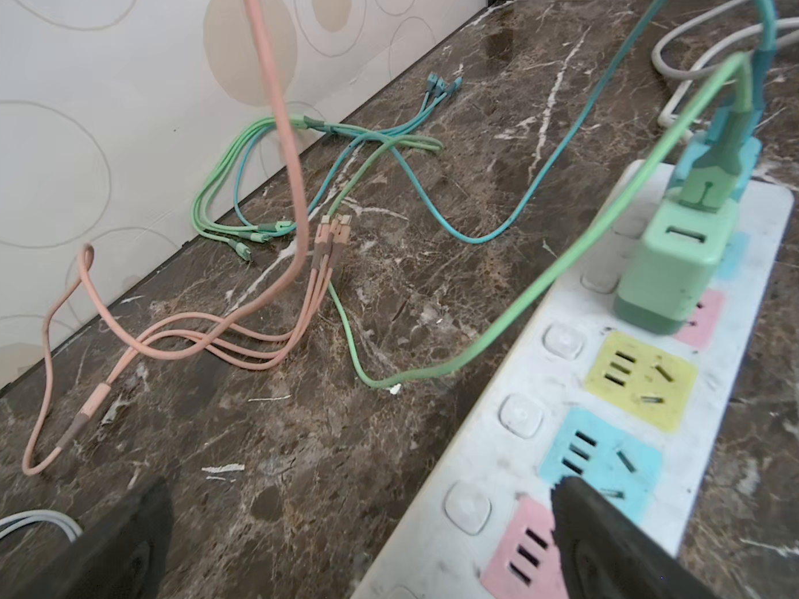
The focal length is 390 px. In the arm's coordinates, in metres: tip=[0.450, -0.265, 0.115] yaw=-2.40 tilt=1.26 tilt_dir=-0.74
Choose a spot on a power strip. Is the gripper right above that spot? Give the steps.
Power strip: at (427, 579)
Where the gripper would land: (406, 561)
Offset right in the image ≈ 0.007 m
Offset up in the image ≈ -0.005 m
Image right, in the arm's axes = (cos(yaw), sin(yaw)) = (cos(-2.40), sin(-2.40)) = (-0.737, -0.675)
Image up, in the arm's axes = (-sin(yaw), cos(yaw)) = (0.675, -0.737)
Move = offset right × image right + offset up × image up = 0.007 × (-0.737, -0.675) + (-0.005) × (0.675, -0.737) = (-0.009, -0.001) m
Goal = tip + move = (0.450, -0.265) + (-0.009, -0.001) = (0.441, -0.266) m
Distance to move = √((-0.009)² + (-0.001)²) = 0.009 m
Lined up (within 0.02 m)? 0.009 < 0.02, so yes
